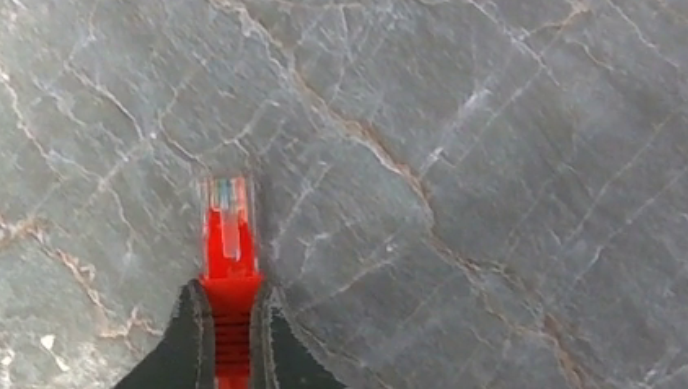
### What's the distance to pixel x=491, y=284 from the camera position?
A. 16.3 centimeters
B. 23.0 centimeters
A. 16.3 centimeters

### the depth at pixel x=556, y=269?
A. 31.5 centimeters
B. 16.6 centimeters
B. 16.6 centimeters

### In this photo, does pixel x=214, y=388 lie less than 18 centimeters from the point the shot was taken from?
A. No
B. Yes
B. Yes

### need distance pixel x=423, y=51 to pixel x=491, y=284
A. 20.0 centimeters
B. 5.4 centimeters
C. 10.4 centimeters
D. 38.7 centimeters
B. 5.4 centimeters

